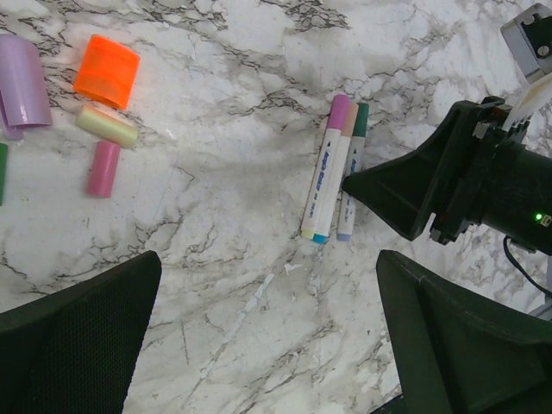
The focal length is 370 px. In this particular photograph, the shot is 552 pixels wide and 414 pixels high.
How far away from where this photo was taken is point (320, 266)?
32.3 cm

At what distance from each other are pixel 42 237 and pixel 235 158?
4.96 inches

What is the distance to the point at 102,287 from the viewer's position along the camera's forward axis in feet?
0.336

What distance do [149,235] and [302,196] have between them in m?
0.125

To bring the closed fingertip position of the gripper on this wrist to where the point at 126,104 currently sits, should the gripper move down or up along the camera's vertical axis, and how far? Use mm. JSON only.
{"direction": "up", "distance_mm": 77}

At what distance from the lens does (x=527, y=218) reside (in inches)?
8.83

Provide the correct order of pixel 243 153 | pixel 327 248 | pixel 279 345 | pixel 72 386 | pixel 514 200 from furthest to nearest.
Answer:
pixel 327 248, pixel 279 345, pixel 243 153, pixel 514 200, pixel 72 386

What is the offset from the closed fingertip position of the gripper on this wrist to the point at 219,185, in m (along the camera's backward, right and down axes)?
(-0.109, -0.035, -0.035)

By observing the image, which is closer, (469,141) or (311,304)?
(469,141)

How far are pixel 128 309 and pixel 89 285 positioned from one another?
1.8 centimetres

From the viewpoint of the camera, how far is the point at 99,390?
0.100 metres

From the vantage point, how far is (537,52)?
0.687ft

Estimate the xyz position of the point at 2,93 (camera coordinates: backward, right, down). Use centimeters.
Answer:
(-17.1, -12.3, -5.1)

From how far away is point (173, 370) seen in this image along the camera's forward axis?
250 millimetres

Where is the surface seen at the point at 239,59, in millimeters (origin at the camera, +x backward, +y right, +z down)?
(-259, -25, -101)

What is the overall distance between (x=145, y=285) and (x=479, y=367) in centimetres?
10.5

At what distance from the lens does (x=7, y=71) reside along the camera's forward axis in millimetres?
169

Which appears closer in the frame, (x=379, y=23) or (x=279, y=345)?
(x=279, y=345)

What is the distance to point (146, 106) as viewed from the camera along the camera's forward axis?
0.225 meters

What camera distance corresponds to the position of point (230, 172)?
26.3cm

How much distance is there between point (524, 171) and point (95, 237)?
26.0 centimetres

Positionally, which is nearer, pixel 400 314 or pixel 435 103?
pixel 400 314

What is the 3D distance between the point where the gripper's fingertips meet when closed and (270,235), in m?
0.139

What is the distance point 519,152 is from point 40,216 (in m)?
0.285

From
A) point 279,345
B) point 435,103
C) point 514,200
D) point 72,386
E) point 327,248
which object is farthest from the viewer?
point 435,103

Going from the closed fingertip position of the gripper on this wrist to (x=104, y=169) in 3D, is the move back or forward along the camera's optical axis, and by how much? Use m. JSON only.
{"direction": "forward", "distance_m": 0.057}

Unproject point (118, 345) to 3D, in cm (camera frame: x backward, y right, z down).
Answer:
(-11.1, -4.7, 4.1)
